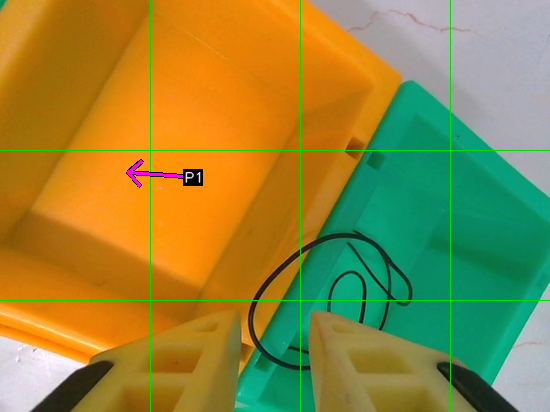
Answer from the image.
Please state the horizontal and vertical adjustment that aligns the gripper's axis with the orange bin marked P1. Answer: To aim the arm at the orange bin marked P1, jog it 7.9 centimetres left and 0.8 centimetres up.
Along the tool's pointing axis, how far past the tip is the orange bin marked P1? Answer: The along-axis distance from the fingertips to the orange bin marked P1 works out to 9.8 centimetres.
